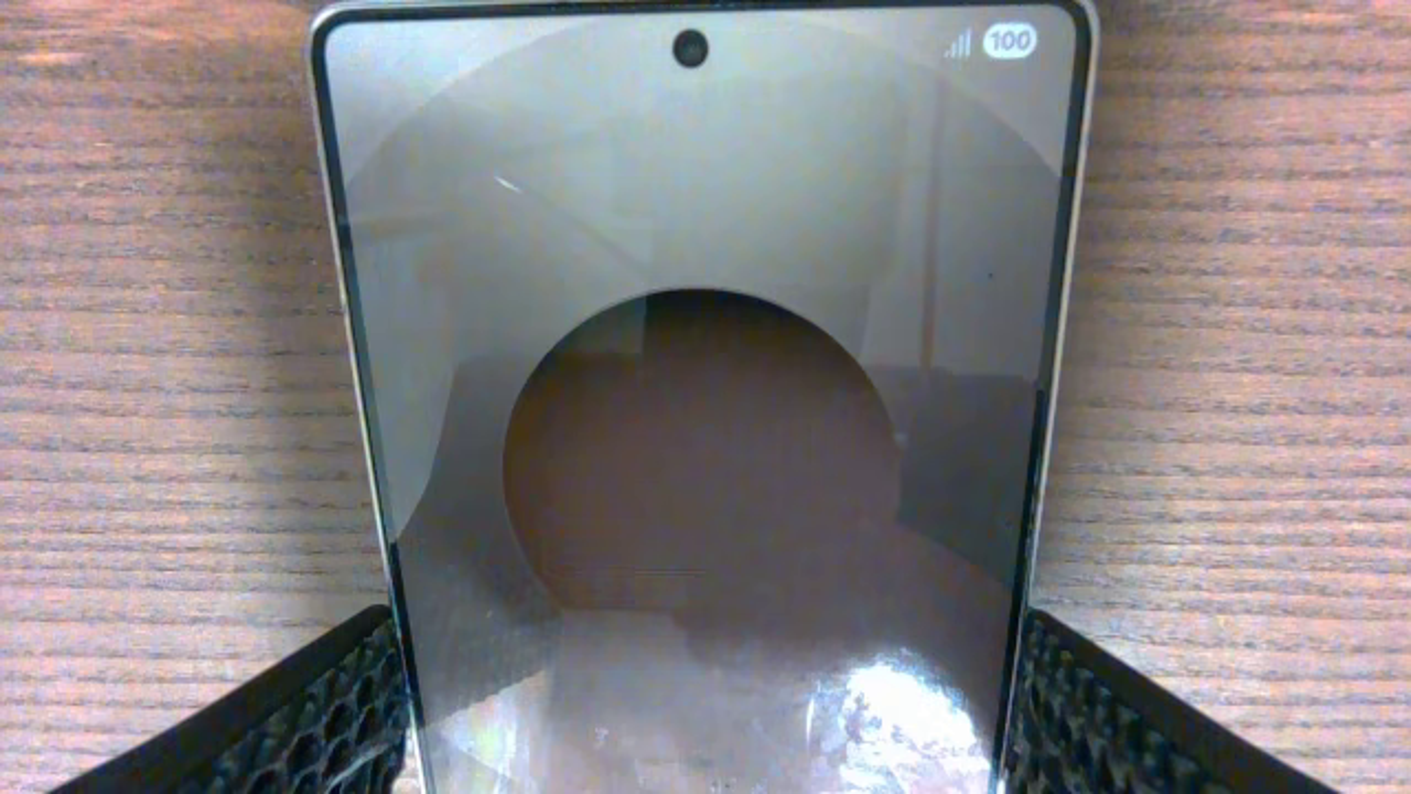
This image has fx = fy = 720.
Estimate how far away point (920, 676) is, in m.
0.093
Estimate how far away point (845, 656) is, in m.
0.092
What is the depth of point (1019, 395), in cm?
8.4
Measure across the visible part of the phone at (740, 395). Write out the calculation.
Physical span ≈ 8.2 cm
Endpoints: (358, 395), (1052, 395)
Apparent span = 1052 - 358 = 694 px
